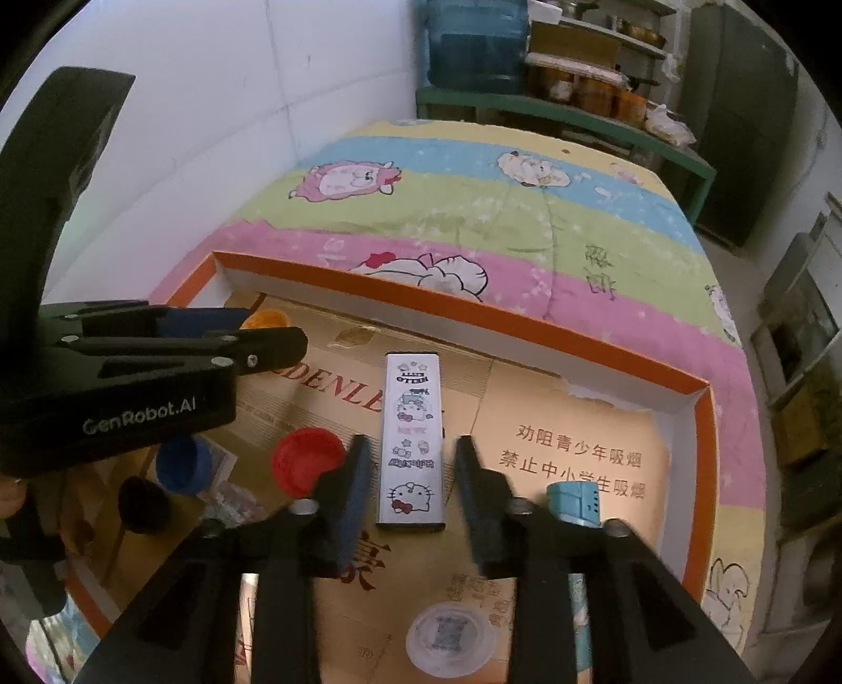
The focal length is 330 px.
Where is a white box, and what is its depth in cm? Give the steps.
Position in the image: (411, 439)
Opposite edges: (380, 439), (442, 440)
Span in the image = sqrt((442 - 380)^2 + (440 - 439)^2) = 62 px
Real span ≈ 2.4 cm
Distance from the camera = focal length * real span / span in the image = 330 * 2.4 / 62 = 12.8 cm
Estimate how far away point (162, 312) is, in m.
0.121
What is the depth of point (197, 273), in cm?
16.8
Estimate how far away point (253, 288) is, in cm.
19.0
